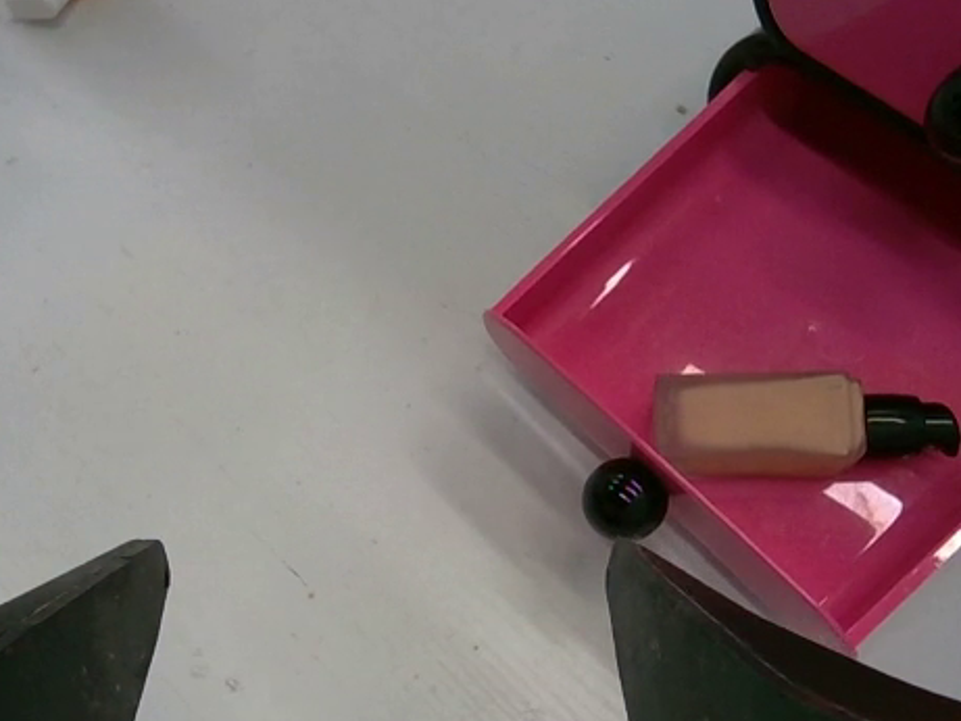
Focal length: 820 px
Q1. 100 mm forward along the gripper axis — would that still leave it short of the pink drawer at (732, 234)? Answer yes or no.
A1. Yes

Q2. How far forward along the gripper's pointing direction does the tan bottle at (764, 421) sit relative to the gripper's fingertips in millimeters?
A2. 112 mm along the approach axis.

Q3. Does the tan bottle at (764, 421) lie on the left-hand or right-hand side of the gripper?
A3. Right!

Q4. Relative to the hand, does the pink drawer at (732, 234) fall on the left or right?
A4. Right.

